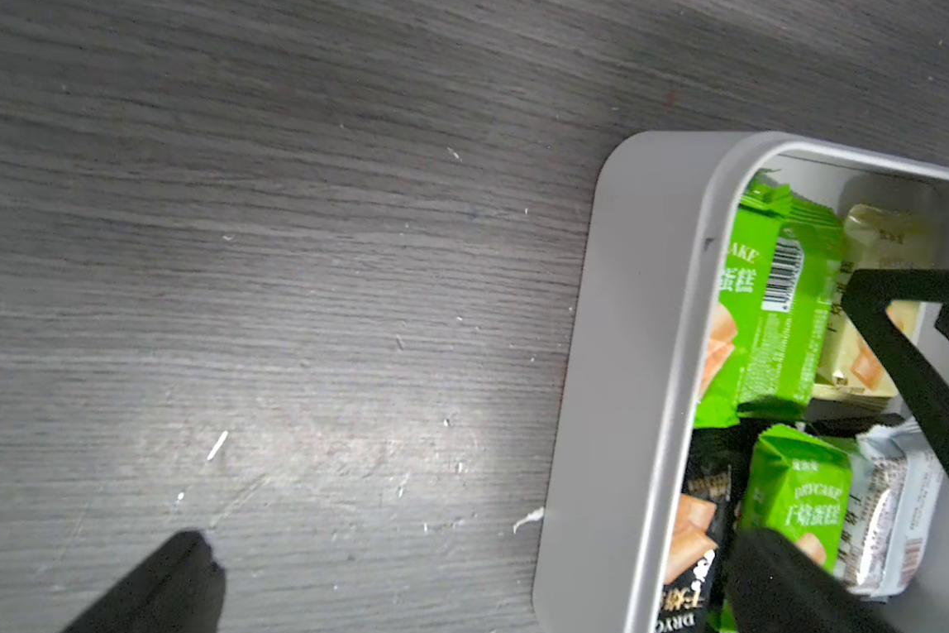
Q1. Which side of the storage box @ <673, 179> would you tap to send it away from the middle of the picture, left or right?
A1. left

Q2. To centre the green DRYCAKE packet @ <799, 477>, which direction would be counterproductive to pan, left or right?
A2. left

